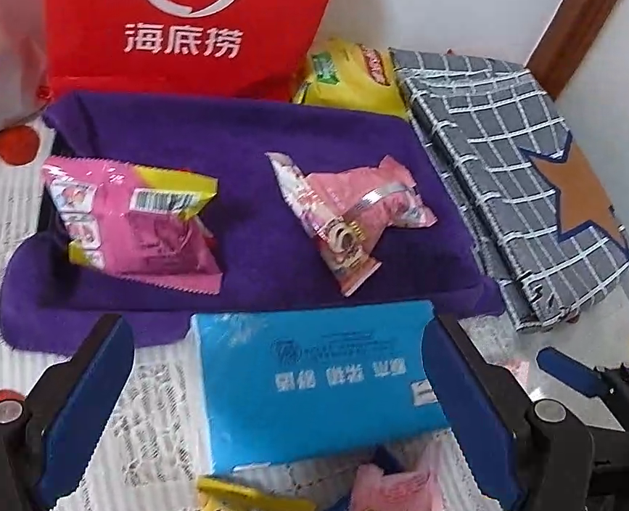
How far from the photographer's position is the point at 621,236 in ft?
1.524

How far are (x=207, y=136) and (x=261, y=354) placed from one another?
0.741 feet

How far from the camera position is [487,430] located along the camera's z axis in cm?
8.0

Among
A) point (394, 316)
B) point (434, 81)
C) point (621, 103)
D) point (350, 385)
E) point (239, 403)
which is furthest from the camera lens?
point (621, 103)

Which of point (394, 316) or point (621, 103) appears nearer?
point (394, 316)

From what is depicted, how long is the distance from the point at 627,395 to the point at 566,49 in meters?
0.581

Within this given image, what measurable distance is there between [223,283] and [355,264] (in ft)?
0.334

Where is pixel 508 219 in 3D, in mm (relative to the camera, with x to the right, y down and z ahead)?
(178, -29, 381)

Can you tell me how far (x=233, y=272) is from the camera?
31.7cm

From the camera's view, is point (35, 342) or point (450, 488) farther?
point (450, 488)

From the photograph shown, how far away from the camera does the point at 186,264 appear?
0.266m

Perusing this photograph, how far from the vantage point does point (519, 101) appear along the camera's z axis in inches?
20.01

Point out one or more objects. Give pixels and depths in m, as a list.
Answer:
- purple cloth [256, 133]: 0.394 m
- tissue pack [315, 387]: 0.231 m

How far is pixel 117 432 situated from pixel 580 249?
0.484 meters

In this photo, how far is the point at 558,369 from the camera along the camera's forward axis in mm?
272

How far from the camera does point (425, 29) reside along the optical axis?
52.9cm

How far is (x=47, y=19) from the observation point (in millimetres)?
256

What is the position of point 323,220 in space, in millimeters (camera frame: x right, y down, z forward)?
(7, -27, 338)
